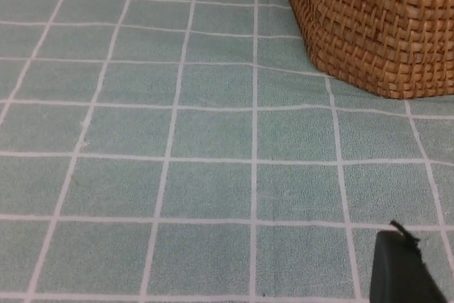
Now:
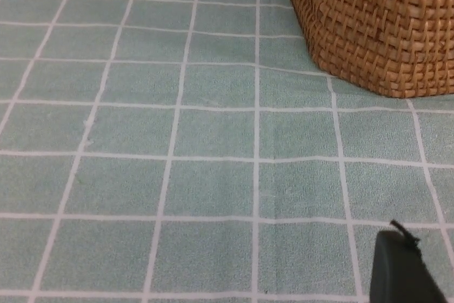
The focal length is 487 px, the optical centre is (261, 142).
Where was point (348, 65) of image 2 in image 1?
[346, 65]
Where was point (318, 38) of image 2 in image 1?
[316, 38]
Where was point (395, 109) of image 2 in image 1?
[392, 113]
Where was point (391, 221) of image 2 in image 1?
[391, 221]
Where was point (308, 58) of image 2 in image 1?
[306, 58]
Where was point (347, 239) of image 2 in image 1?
[345, 243]
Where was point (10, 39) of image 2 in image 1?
[6, 39]
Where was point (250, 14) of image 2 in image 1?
[248, 14]
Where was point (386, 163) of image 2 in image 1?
[384, 165]
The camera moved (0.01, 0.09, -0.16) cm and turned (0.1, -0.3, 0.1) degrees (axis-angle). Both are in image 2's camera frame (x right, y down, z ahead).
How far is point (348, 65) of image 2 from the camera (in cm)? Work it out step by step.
Same point in image 1: (346, 65)
Lens distortion: small
Corrected for the turn = (346, 65) rotated by (-0.1, 0.3, -0.1) degrees = (348, 66)
Shift in y = 66 − 65 = 1 px, too small to triangulate
Depth ≈ 31.6 cm
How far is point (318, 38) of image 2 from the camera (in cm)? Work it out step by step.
Same point in image 1: (316, 38)
Lens distortion: small
Corrected for the turn = (316, 38) rotated by (-0.1, 0.3, -0.1) degrees = (318, 39)
Shift in y = 39 − 38 = 1 px, too small to triangulate
Depth ≈ 32.4 cm
